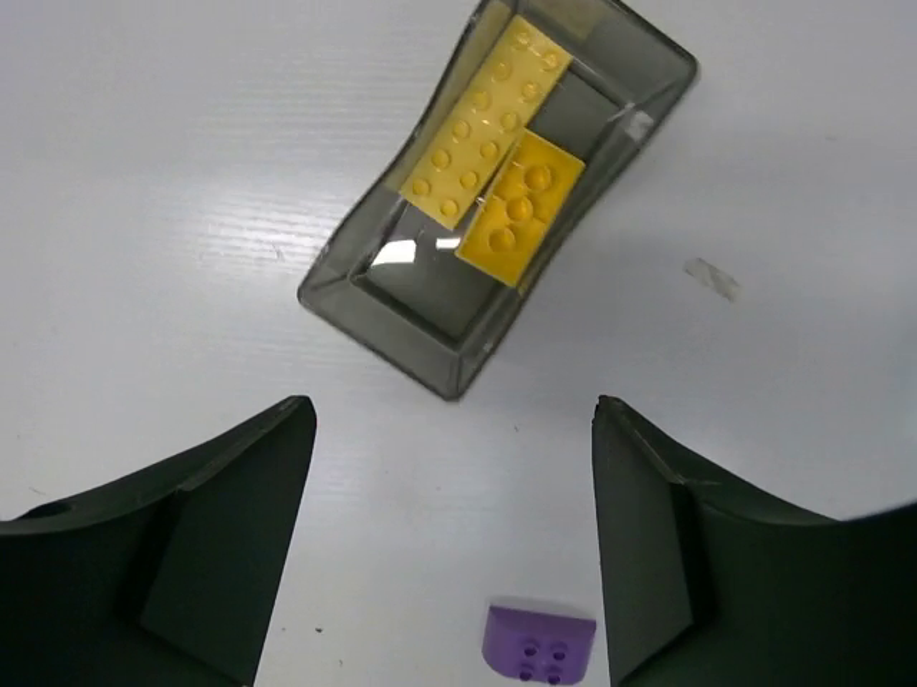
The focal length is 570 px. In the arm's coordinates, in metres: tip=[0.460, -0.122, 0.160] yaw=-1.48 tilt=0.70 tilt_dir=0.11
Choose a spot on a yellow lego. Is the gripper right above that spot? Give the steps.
Yellow lego: pixel (526, 63)
Spot straight below the gripper: (453, 330)
Error right in the image: about 0.032 m
Error up in the image: about 0.125 m
Image right, in the arm's axes = (cos(yaw), sin(yaw)) = (cos(-1.48), sin(-1.48)) = (0.091, -0.996)
Image up, in the arm's axes = (-sin(yaw), cos(yaw)) = (0.996, 0.091)
Move = error right * image right + error up * image up = 0.032 * (0.091, -0.996) + 0.125 * (0.996, 0.091) = (0.127, -0.020) m
New position = tip + move = (0.460, -0.122) + (0.127, -0.020) = (0.587, -0.142) m
Distance to move = sqrt(0.127^2 + (-0.020)^2) = 0.129 m
Lined up (within 0.02 m)? 0.129 >= 0.02, so no
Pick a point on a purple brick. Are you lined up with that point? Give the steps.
Purple brick: pixel (530, 647)
Spot straight below the gripper: (453, 330)
Error right in the image: about 0.043 m
Error up in the image: about -0.176 m
Image right, in the arm's axes = (cos(yaw), sin(yaw)) = (cos(-1.48), sin(-1.48)) = (0.091, -0.996)
Image up, in the arm's axes = (-sin(yaw), cos(yaw)) = (0.996, 0.091)
Move = error right * image right + error up * image up = 0.043 * (0.091, -0.996) + (-0.176) * (0.996, 0.091) = (-0.171, -0.059) m
New position = tip + move = (0.460, -0.122) + (-0.171, -0.059) = (0.289, -0.181) m
Distance to move = sqrt((-0.171)^2 + (-0.059)^2) = 0.181 m
Lined up (within 0.02 m)? 0.181 >= 0.02, so no
